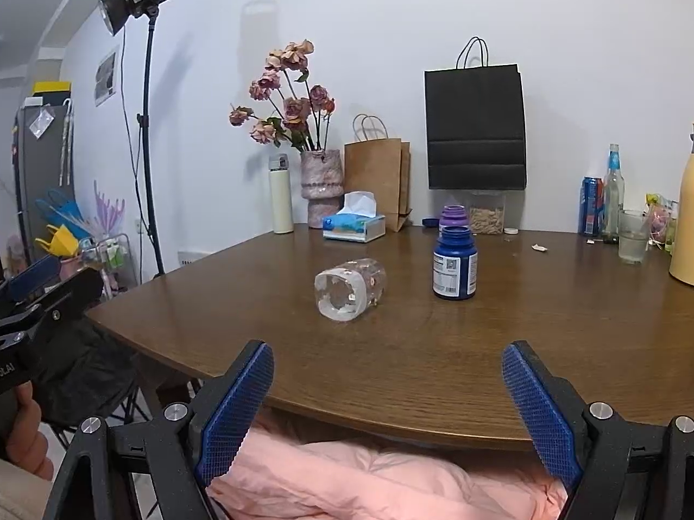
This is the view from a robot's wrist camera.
For a robot that picked up the blue jar at (454, 258), which way would it carry it to reach the flower vase, left or right in the frame?
[A] left [B] right
A
Is the blue jar at (454, 258) positioned nearer to the camera than the purple jar at (454, 214), or farther away from it? Select closer or farther.
[A] farther [B] closer
B
Which way, up or down in the image, would the flower vase have to slide to end up at the blue jar at (454, 258)?
[A] up [B] down
B
